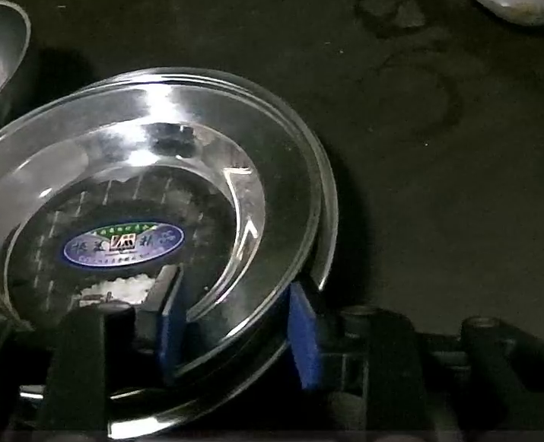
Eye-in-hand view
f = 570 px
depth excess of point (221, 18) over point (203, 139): 10 cm
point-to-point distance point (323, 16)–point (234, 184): 15 cm
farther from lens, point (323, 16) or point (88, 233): point (323, 16)
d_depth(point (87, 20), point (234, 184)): 14 cm
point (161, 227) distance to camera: 20 cm
